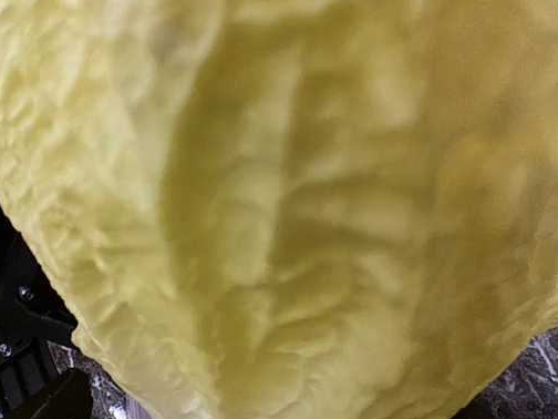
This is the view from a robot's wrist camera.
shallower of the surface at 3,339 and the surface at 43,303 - The surface at 43,303
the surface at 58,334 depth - 12.1 cm
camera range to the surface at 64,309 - 13.0 cm
